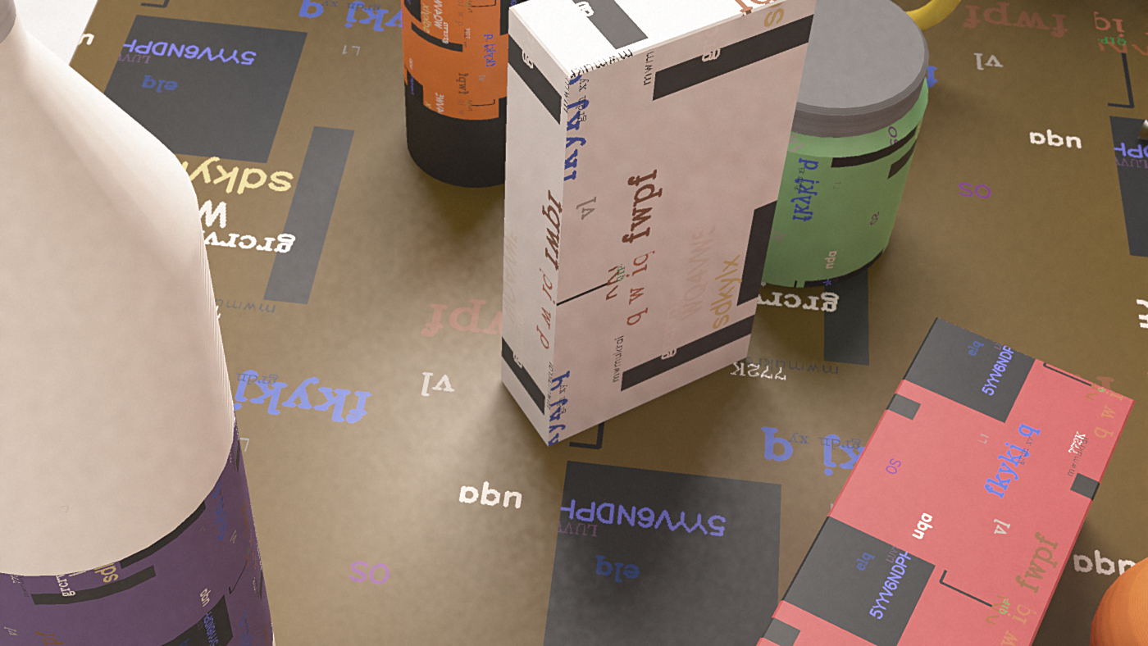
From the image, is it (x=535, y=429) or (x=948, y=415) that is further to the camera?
(x=535, y=429)

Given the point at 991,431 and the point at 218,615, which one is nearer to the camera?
the point at 218,615

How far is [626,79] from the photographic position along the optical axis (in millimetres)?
517

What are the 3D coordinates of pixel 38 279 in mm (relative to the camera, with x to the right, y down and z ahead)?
(-113, -9, 358)

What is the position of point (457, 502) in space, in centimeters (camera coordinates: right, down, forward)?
(-4.3, 6.6, 62.7)

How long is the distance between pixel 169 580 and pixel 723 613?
0.743 feet

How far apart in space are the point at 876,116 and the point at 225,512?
0.30 meters

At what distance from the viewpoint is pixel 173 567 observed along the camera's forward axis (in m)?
0.44

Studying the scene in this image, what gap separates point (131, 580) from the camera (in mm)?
434

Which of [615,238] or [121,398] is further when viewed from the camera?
[615,238]

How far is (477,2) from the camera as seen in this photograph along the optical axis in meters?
0.66

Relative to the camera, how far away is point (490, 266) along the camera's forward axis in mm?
703

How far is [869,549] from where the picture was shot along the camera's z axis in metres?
0.54

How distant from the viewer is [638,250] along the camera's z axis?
58.5 cm

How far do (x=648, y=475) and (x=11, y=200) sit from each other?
1.091 feet

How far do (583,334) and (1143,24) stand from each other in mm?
382

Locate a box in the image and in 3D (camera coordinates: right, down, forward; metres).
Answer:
(639,194), at (0.022, -0.042, 0.562)

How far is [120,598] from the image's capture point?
0.44 m
